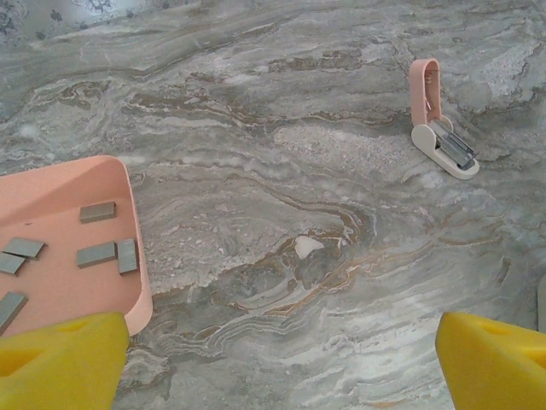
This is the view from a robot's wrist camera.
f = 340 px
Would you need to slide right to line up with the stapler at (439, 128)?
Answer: yep
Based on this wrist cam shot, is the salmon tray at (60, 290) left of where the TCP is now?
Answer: yep
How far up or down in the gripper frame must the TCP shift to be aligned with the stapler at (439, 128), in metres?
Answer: up 0.004 m
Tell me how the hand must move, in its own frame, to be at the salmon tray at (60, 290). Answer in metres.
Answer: left 0.153 m, down 0.080 m, forward 0.111 m
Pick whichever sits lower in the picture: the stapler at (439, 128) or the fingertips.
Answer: the fingertips
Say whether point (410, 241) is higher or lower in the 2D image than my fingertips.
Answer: higher
